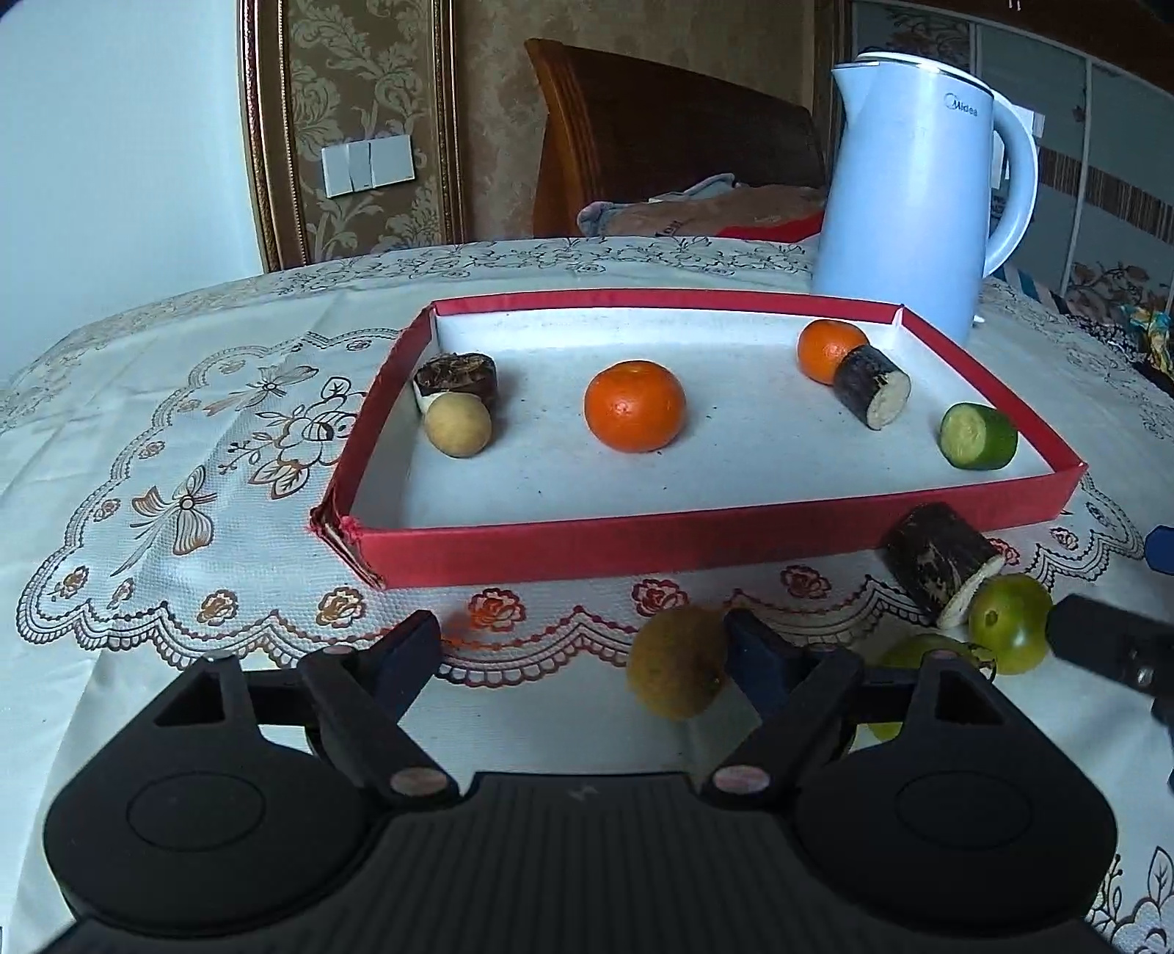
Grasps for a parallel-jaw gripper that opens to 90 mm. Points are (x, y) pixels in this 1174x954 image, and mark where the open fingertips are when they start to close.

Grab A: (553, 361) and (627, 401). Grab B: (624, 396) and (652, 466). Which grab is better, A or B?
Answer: B

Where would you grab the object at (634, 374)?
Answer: [[564, 423], [704, 434]]

